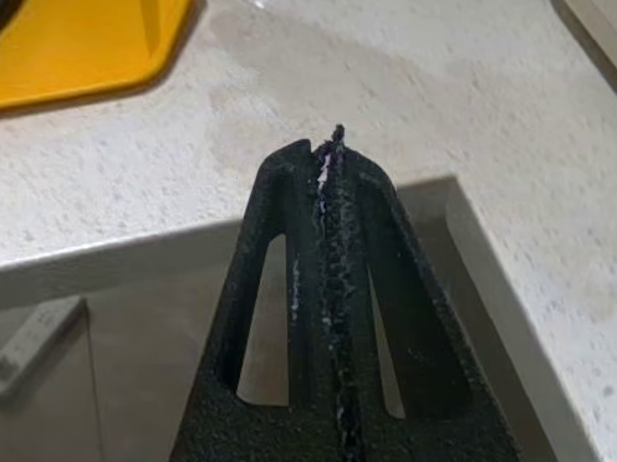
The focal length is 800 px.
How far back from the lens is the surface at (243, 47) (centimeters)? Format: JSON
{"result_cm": 48.0}
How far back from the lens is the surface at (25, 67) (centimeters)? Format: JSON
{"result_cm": 46.5}
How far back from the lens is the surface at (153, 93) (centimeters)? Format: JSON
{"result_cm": 45.6}
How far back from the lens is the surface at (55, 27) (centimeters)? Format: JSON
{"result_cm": 48.8}
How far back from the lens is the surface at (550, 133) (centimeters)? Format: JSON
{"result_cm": 44.2}
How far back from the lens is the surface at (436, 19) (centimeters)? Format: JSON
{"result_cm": 49.8}
